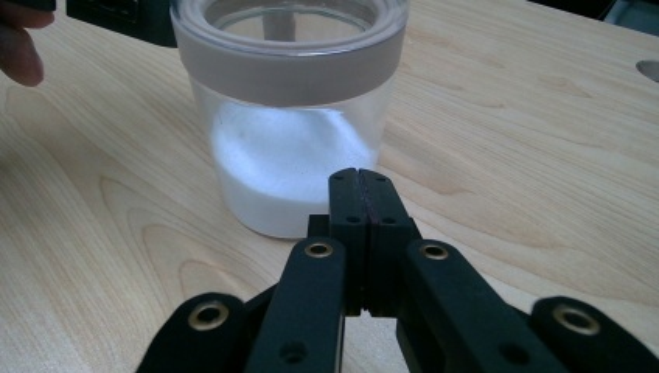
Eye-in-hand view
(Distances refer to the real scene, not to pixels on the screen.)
[INFO] d(the spot at [126, 44], the spot at [550, 90]): 344 mm.
[INFO] farther from lens, the spot at [143, 114] or the spot at [355, 97]: The spot at [143, 114].
[INFO] the spot at [182, 174] observed depth: 184 mm.
[INFO] the spot at [656, 188] camera distance: 193 mm.
[INFO] 3D dist the spot at [656, 188] to the spot at [143, 114]: 313 mm.
[INFO] the spot at [280, 170] z distance from camera: 125 mm.
[INFO] sensor-to-spot at [550, 90] distance: 261 mm.
[INFO] the spot at [126, 44] depth value: 279 mm.
